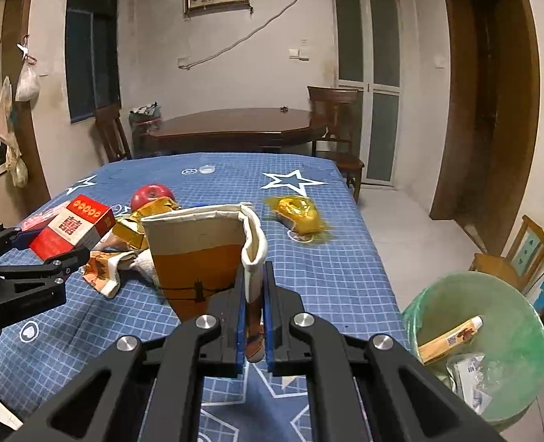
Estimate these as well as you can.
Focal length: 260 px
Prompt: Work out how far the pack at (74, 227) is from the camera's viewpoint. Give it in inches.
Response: 7.4 inches

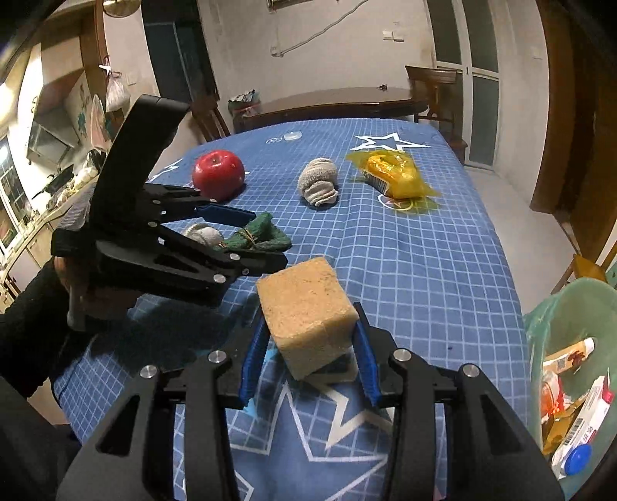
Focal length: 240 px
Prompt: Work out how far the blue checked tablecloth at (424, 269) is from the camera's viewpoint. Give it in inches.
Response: 6.9 inches

